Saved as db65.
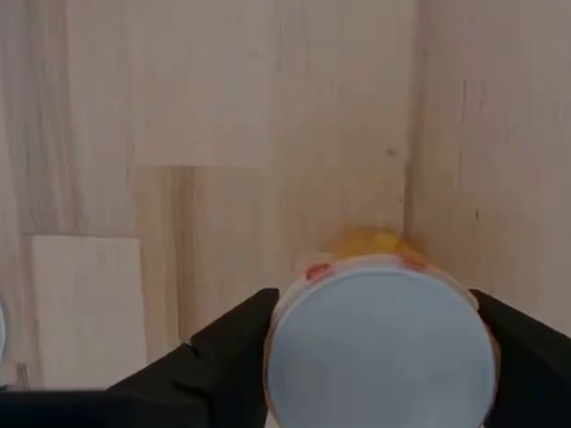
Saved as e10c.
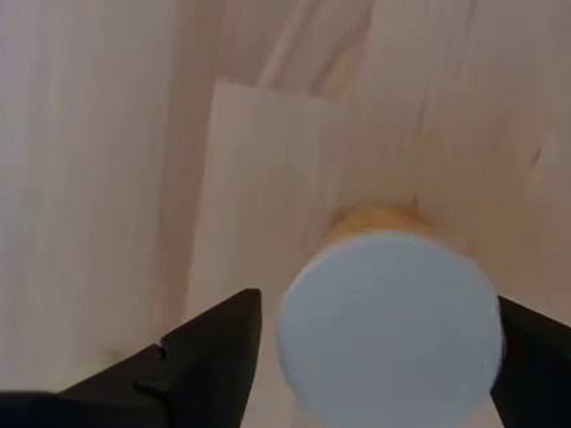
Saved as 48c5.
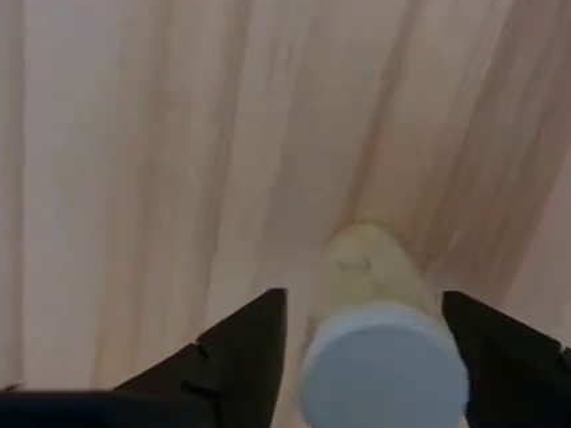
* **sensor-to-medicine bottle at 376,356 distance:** 5.8 cm
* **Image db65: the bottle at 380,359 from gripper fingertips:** 2.8 cm
